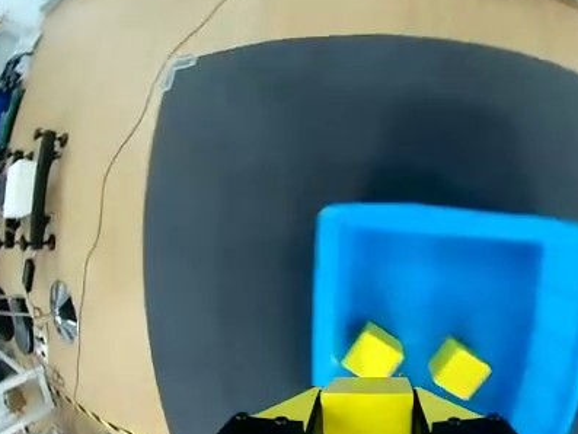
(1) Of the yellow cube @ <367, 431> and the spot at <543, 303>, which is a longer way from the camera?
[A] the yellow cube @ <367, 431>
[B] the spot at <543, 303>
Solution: [B]
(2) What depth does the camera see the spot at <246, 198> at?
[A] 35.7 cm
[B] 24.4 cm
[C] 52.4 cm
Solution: [B]
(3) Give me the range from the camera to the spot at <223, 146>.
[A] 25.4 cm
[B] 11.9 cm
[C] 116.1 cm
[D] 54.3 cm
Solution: [A]
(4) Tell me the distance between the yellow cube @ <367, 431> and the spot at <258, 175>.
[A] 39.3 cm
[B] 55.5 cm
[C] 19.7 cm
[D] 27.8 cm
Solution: [C]
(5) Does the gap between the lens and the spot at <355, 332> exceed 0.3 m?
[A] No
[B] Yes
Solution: [A]
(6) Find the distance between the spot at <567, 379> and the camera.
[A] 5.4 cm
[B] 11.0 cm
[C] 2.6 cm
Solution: [B]
